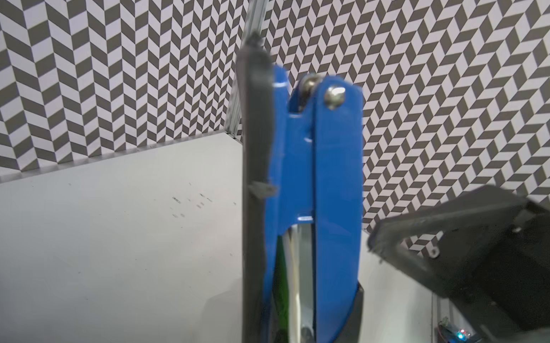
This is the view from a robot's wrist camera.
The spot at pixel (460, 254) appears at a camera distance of 5 inches.
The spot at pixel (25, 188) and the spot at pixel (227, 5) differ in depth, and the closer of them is the spot at pixel (25, 188).
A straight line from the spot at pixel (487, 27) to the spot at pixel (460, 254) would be 20 inches long.
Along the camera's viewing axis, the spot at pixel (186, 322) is 12 inches out.
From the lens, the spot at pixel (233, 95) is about 30 inches away.
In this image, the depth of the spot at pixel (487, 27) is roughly 18 inches.
